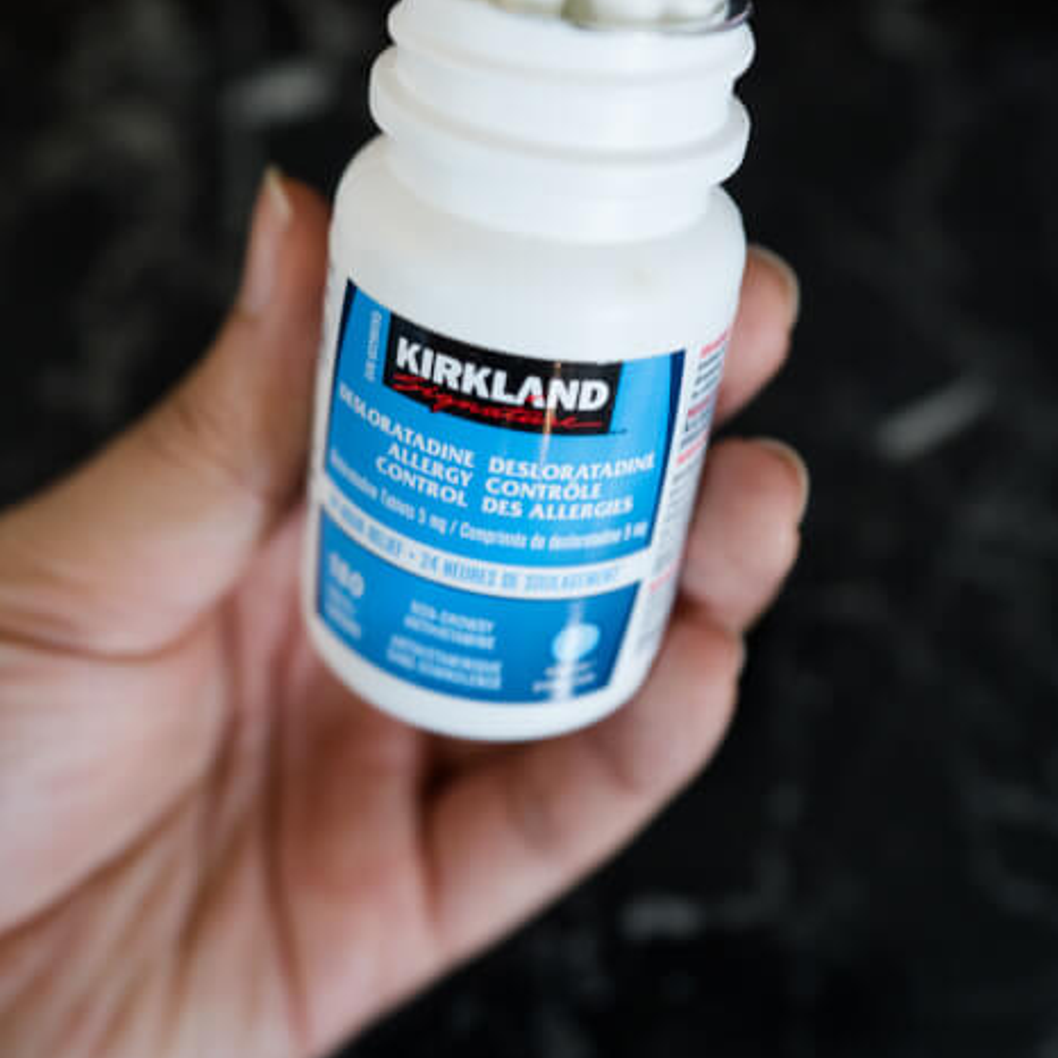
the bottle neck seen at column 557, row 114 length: 0.041 m.
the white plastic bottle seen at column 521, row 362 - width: 0.044 m.
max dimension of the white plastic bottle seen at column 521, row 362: 0.081 m.
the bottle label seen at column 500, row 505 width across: 0.042 m.
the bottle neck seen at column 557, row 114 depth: 0.233 m.
